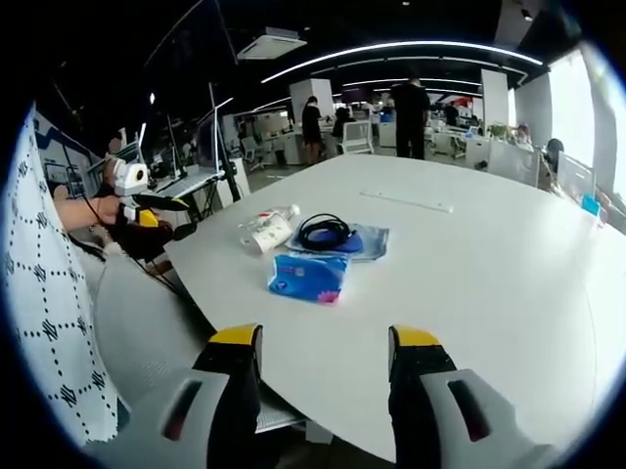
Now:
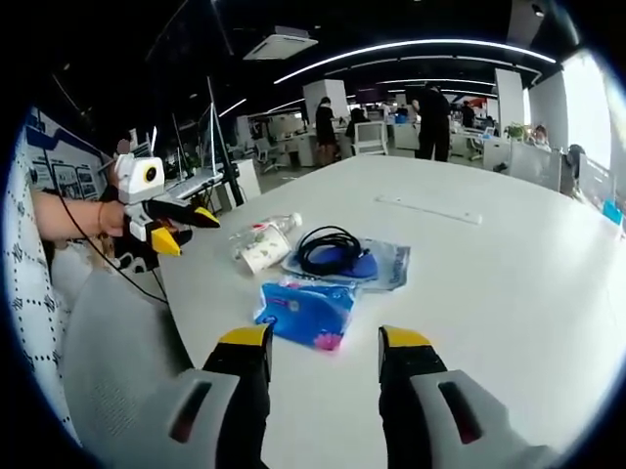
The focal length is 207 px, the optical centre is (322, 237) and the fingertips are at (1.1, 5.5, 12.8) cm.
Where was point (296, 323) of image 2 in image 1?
[302, 285]
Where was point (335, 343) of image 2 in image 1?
[334, 297]
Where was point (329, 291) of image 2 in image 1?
[327, 259]
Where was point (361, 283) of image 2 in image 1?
[351, 256]
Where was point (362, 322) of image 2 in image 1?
[354, 283]
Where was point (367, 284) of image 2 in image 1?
[355, 256]
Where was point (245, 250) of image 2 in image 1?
[256, 233]
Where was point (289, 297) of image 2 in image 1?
[296, 265]
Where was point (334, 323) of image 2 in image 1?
[332, 283]
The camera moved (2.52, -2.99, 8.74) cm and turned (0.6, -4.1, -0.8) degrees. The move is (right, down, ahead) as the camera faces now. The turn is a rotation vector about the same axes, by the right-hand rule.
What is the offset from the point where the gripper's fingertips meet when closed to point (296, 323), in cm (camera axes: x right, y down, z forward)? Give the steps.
In image 1: (302, 285)
Lens distortion: too large to triangulate
Estimated depth ≈ 25.7 cm
Right of the camera ≈ -3.4 cm
Down from the camera ≈ 11.5 cm
From the fingertips = (right, down, depth) - fingertips = (-3.4, 11.5, 25.7) - (1.1, 5.5, 12.8) = (-4.5, 6.0, 12.9) cm
Between the fingers? no
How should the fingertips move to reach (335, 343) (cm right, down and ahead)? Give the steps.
In image 1: (334, 297)
Lens distortion: too large to triangulate
Estimated depth ≈ 22.2 cm
Right of the camera ≈ 1.5 cm
Down from the camera ≈ 12.5 cm
From the fingertips = (right, down, depth) - fingertips = (1.5, 12.5, 22.2) - (1.1, 5.5, 12.8) = (0.4, 7.0, 9.4) cm
Between the fingers? no
